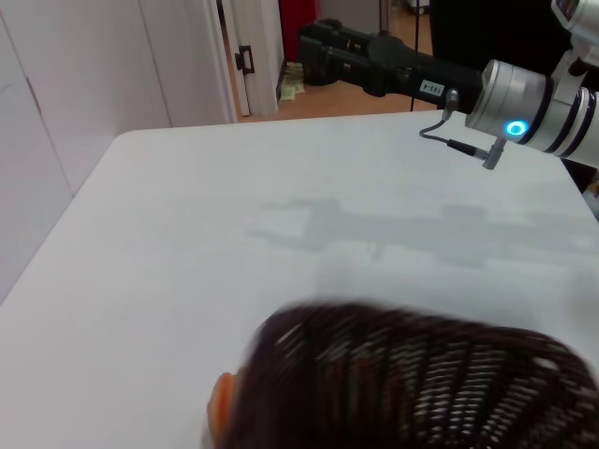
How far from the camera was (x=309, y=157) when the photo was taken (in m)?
0.868

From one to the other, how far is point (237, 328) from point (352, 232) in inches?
7.85

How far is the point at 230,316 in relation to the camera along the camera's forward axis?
60.7cm

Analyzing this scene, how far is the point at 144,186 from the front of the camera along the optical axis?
0.851 meters

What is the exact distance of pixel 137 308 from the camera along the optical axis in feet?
2.079

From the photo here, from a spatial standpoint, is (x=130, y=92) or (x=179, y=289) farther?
(x=130, y=92)

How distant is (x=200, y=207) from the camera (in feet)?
2.585

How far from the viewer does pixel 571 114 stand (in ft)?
1.676

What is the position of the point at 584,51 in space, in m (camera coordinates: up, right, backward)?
(0.147, 0.244, -0.483)

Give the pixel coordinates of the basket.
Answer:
(421, 375)

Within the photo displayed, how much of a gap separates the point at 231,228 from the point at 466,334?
1.197 ft

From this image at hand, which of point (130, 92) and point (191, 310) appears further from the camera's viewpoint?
point (130, 92)

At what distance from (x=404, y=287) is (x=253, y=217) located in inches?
9.20

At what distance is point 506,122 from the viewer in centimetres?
52.7

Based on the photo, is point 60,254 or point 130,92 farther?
point 130,92

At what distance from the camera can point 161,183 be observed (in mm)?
853

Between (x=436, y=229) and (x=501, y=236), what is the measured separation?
2.88 inches

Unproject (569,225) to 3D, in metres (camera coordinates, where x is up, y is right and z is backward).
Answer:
(0.001, 0.325, -0.677)

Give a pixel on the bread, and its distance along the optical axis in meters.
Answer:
(219, 408), 0.471 meters
